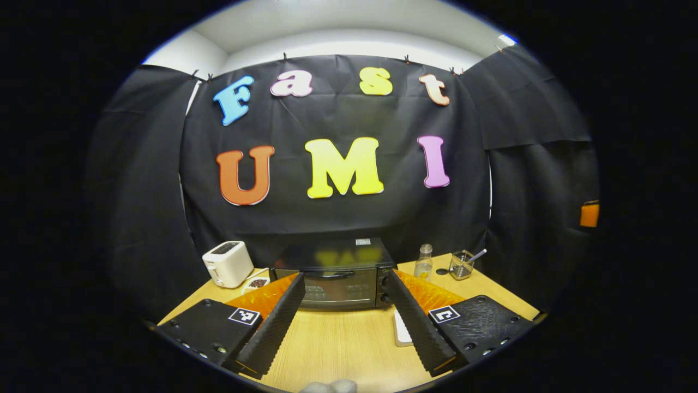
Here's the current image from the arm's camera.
how far away is the spot at x=401, y=214 from the camera in this shot
In centimeters, please. Roughly 79.5 centimeters
how far away is the spot at x=330, y=137 from the spot at x=308, y=290
In centimeters, please. Roughly 71.3 centimeters
The spot at x=395, y=158: more than 140 centimeters from the lens or not? No
Which is the closer of the two, the spot at x=225, y=237 or the spot at x=308, y=290? The spot at x=308, y=290
Give the depth of the spot at x=351, y=264 relative to the camera. In centimeters, please. Roughly 40.5 centimeters
